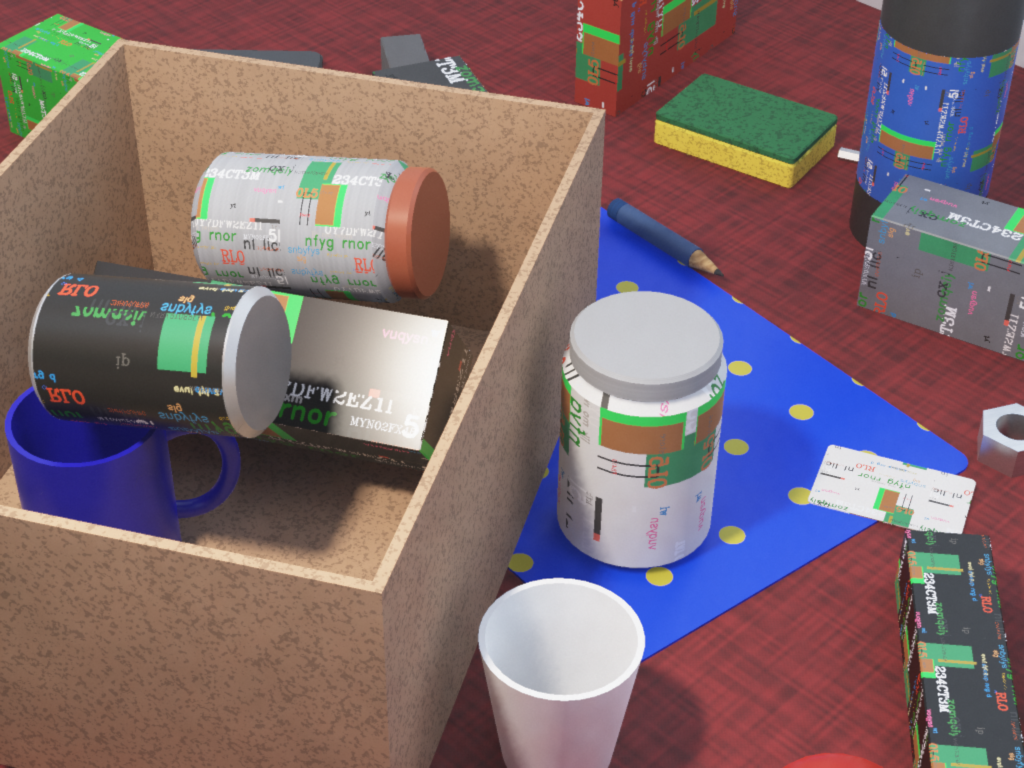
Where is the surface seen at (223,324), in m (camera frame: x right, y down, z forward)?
(-0.136, -0.028, 0.847)

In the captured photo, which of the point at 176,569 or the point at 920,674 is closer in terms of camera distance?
the point at 176,569

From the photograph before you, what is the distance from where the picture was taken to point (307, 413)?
3.186 ft

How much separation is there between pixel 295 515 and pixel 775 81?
0.601 meters

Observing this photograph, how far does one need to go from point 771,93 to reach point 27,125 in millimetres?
559

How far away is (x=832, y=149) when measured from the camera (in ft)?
4.340

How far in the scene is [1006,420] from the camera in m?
1.056

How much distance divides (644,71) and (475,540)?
0.588 metres

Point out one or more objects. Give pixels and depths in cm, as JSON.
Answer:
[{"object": "card", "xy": [892, 491], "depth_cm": 102.5}, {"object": "sponge", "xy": [745, 130], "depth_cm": 129.1}]

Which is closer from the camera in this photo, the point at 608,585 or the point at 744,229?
the point at 608,585

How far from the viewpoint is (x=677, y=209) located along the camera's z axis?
125.7cm

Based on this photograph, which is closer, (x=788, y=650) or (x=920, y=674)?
(x=920, y=674)

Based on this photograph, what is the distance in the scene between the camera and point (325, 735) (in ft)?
2.576

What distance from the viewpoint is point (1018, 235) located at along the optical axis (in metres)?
1.110

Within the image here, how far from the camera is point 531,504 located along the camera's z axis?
1.011m

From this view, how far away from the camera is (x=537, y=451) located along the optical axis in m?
1.001

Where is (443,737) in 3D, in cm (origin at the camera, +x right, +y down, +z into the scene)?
(-3.4, 17.3, 88.4)

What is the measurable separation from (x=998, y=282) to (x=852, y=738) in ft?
1.137
